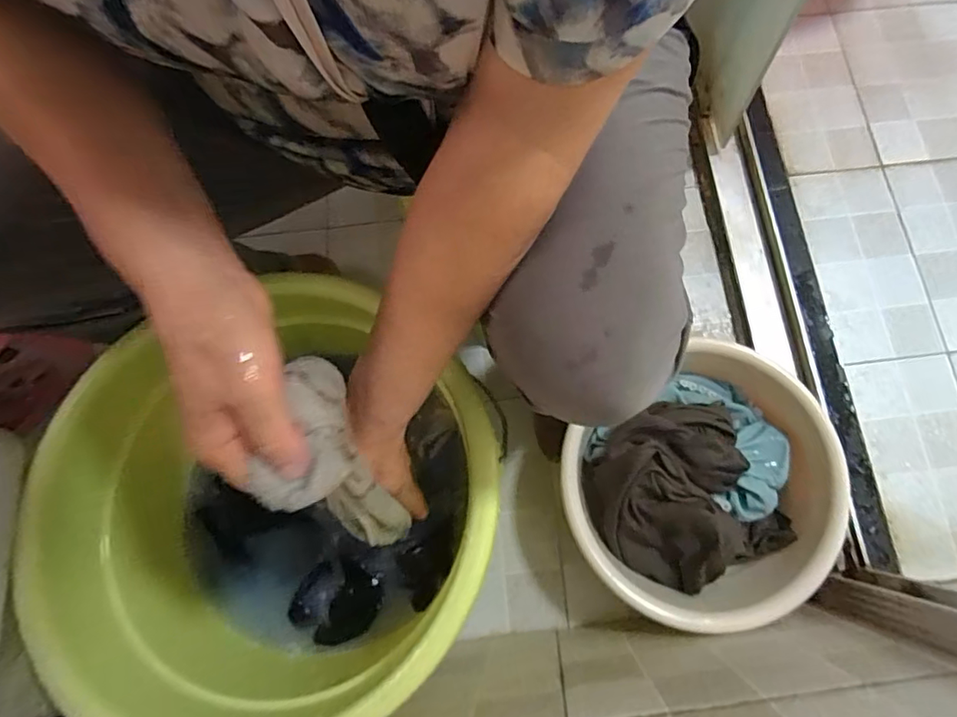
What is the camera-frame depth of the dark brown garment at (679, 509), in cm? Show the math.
Edge pixels: (630, 419), (721, 576)
Actual size across the view ~ 21.1 cm
Apparent size = sqrt((721 - 630)**2 + (576 - 419)**2) = 181 px
Focal length ~ 530 px
Distance = focal length * actual size / apparent size = 530 * 21.1 / 181 = 61.8 cm
